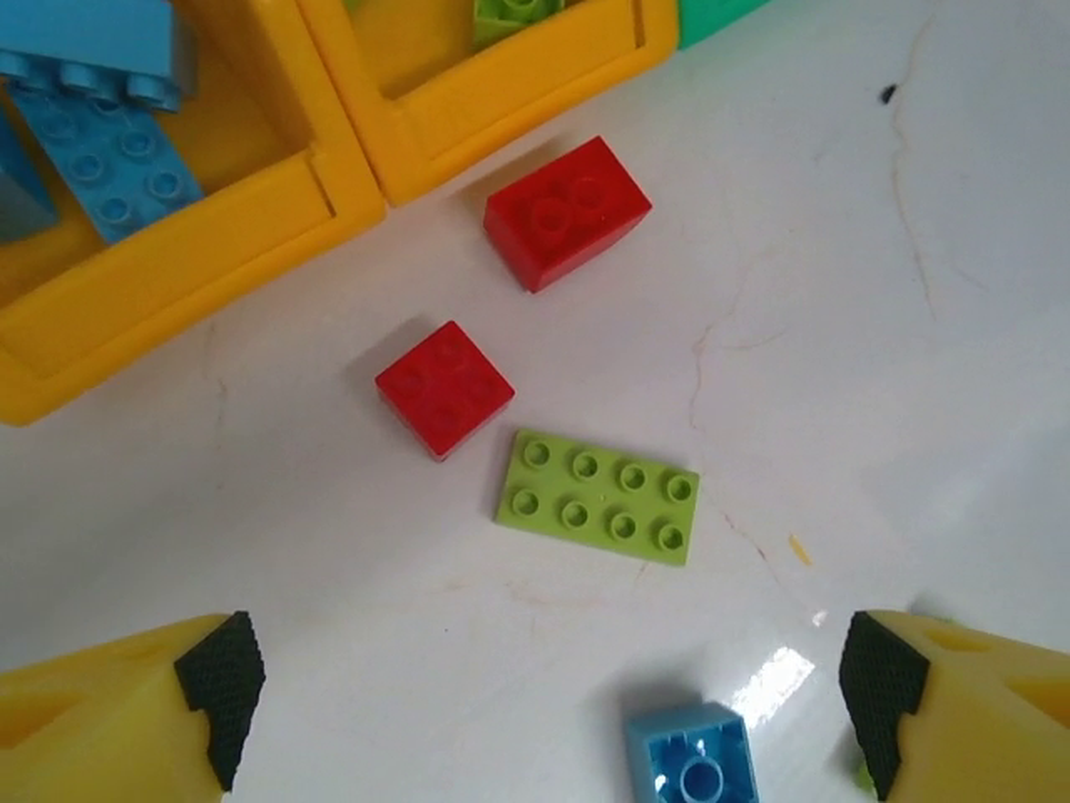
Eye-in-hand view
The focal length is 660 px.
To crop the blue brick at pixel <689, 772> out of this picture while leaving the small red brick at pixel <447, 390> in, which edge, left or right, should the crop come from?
right
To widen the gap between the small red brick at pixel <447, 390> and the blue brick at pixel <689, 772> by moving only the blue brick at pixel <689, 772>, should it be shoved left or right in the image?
right
